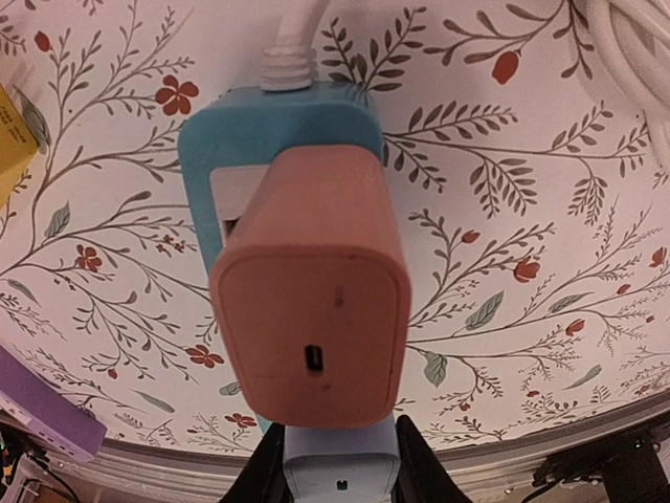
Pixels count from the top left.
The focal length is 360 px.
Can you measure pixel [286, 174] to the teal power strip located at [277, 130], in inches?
approximately 0.7 inches
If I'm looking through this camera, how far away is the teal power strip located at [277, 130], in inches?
approximately 2.9 inches
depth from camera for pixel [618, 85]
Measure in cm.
approximately 8.7 centimetres
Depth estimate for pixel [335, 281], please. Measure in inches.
approximately 1.8 inches
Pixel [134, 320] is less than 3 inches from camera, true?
no
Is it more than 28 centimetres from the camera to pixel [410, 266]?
no
